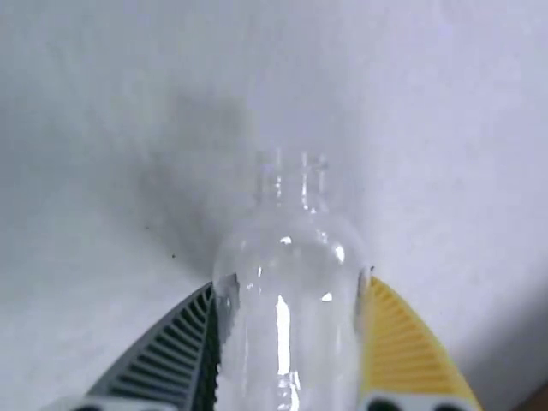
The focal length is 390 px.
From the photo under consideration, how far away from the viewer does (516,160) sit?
0.470 ft

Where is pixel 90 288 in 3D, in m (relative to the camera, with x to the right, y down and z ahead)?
(-0.059, 0.026, 0.123)

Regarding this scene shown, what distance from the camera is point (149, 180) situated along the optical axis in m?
0.12

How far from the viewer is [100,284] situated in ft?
0.41

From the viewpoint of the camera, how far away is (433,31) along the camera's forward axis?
0.417 ft

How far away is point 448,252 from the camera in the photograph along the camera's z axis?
146 millimetres

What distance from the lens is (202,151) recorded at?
12.1 cm

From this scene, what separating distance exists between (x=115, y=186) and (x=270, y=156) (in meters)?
0.05

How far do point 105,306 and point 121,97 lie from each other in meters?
0.07

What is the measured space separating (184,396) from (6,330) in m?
0.07

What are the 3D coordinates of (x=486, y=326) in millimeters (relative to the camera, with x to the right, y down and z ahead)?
(85, 48, 156)

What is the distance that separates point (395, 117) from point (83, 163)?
0.10 metres

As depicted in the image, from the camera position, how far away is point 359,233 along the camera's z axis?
0.451 ft

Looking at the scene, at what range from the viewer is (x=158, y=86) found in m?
0.12

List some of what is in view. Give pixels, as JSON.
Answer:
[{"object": "clear bottle", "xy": [287, 258]}]
